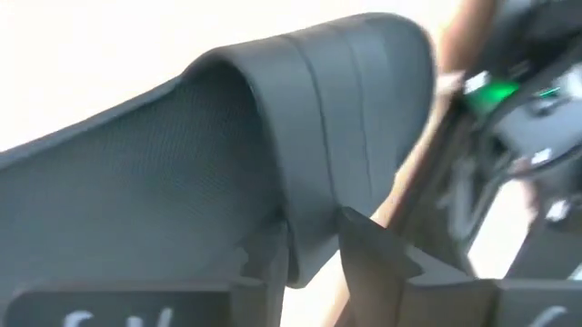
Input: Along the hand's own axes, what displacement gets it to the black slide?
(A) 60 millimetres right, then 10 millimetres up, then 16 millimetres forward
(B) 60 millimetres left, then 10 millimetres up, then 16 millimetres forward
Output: B
